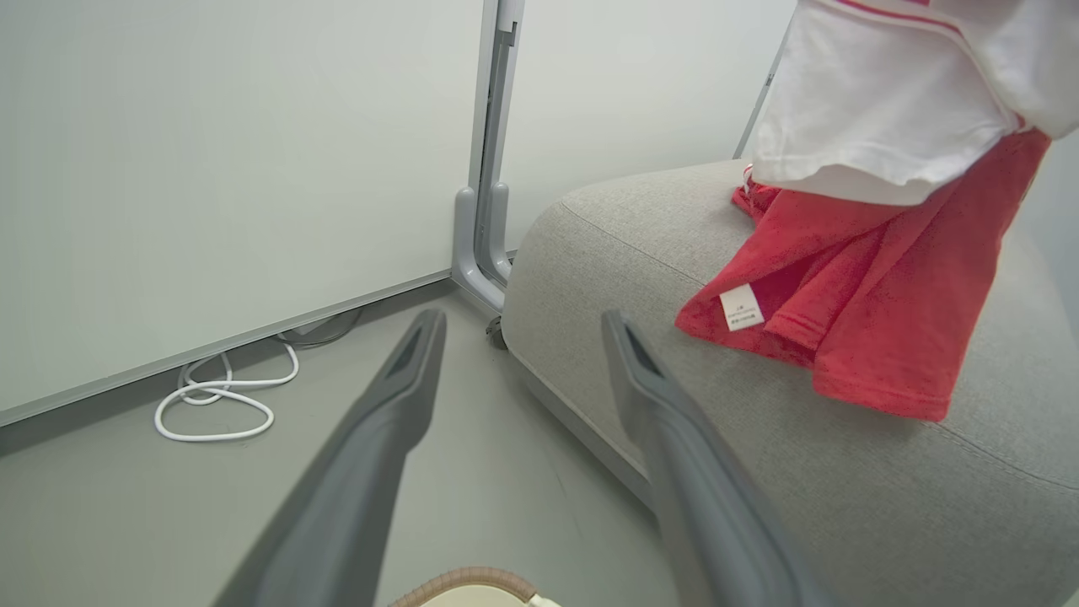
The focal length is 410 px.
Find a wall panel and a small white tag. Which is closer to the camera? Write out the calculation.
Wall panel: at (212, 169), depth ~ 45.4 cm
Small white tag: at (742, 307), depth ~ 32.4 cm
Compare the depths: 32.4 < 45.4
Closer to the camera: small white tag
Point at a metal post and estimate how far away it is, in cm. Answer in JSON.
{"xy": [488, 212], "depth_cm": 78.6}
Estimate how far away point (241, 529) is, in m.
0.44
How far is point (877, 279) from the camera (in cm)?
26.4
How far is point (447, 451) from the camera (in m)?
0.57
